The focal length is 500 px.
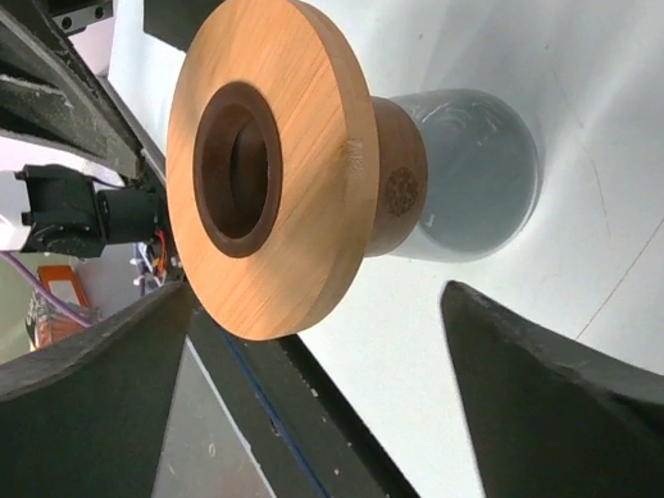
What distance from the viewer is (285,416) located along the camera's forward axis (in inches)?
16.53

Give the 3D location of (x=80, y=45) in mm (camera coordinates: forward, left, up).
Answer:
(710, 369, 298)

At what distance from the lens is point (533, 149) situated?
0.240m

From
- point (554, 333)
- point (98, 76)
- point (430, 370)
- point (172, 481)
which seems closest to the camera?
point (554, 333)

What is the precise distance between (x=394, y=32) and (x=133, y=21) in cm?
44.8

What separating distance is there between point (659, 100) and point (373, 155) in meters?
0.140

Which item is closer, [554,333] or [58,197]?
[554,333]

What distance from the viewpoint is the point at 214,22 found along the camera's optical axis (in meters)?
0.179

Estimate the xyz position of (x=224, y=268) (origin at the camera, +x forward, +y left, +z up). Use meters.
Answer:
(0.185, 0.040, -0.007)

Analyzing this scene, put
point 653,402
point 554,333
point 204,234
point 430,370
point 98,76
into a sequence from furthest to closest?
1. point 98,76
2. point 430,370
3. point 204,234
4. point 554,333
5. point 653,402

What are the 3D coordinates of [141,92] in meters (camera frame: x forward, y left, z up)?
(0.608, 0.236, 0.194)

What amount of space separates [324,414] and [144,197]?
32.5cm

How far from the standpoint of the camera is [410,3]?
11.28 inches

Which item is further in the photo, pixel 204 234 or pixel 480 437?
pixel 204 234

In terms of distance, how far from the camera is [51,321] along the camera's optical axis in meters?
0.760

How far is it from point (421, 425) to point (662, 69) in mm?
226

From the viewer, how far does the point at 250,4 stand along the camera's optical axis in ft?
0.525

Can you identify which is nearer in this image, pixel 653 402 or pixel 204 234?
pixel 653 402

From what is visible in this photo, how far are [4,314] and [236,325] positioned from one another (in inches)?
115.12

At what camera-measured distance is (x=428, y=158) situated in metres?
0.284

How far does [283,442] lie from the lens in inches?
16.61

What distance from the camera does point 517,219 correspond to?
0.821 feet

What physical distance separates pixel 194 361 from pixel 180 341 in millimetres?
429
